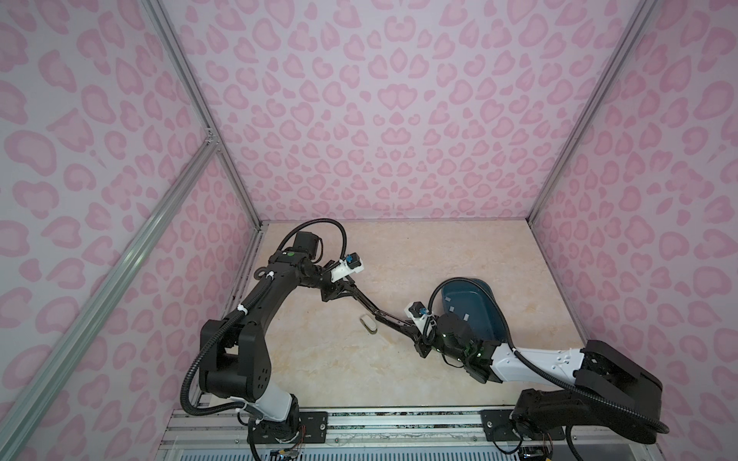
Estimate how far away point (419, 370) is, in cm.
84.4
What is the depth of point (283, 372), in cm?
84.5
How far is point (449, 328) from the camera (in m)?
0.643
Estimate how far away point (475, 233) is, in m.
1.198
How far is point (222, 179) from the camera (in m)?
1.031
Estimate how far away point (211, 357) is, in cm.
44.8
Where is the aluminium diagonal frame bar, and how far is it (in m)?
(190, 171), 0.817 m
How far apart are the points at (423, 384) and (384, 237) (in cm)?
57.1
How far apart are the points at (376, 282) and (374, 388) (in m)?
0.351
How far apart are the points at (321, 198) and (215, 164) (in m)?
0.389
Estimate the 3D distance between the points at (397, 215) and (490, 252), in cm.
41.1
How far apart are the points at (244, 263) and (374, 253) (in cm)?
52.8
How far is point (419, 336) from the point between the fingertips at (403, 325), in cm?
9.5
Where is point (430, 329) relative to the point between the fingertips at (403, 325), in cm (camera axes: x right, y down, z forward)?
6.4, -1.2, -8.1
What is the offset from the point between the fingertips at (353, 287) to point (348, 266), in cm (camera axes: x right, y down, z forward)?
-0.5, -7.0, -10.9
